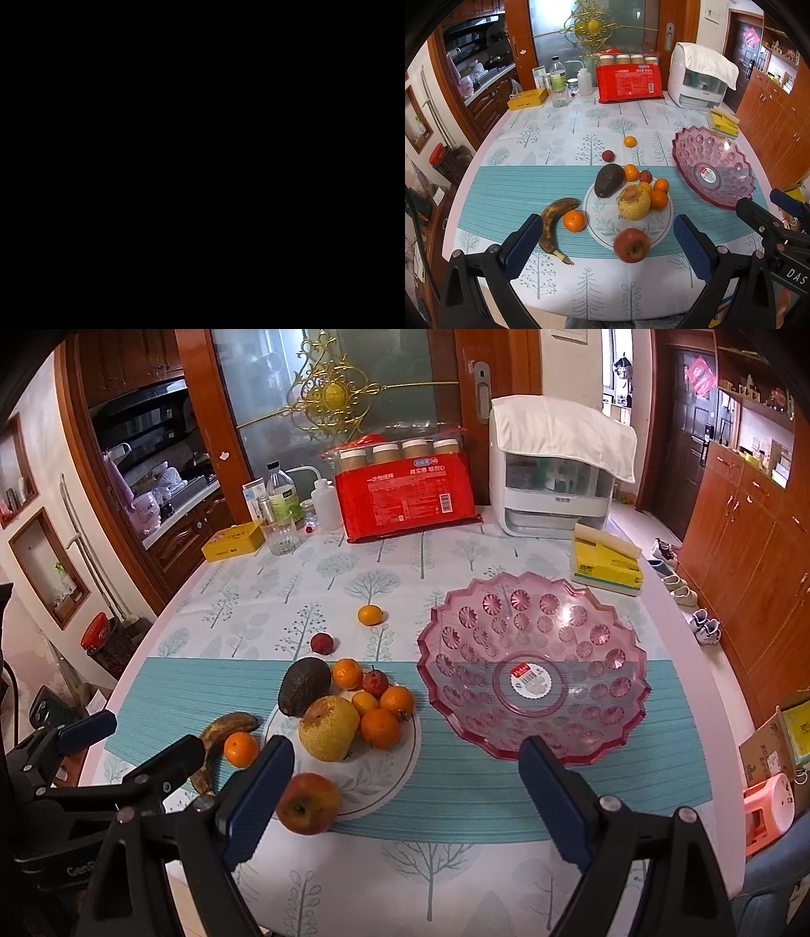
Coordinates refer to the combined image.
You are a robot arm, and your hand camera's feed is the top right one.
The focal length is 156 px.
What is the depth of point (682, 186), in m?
0.362
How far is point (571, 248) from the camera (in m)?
0.281
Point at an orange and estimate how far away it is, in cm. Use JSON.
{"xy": [574, 220], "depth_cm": 28.3}
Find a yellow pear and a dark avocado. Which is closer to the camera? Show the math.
Yellow pear: pixel (634, 202), depth ~ 27.5 cm
Dark avocado: pixel (609, 180), depth ~ 32.3 cm
Depths: 27.5 < 32.3
Closer: yellow pear
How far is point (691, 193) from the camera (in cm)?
35.0
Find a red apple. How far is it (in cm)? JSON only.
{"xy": [632, 245], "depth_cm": 23.6}
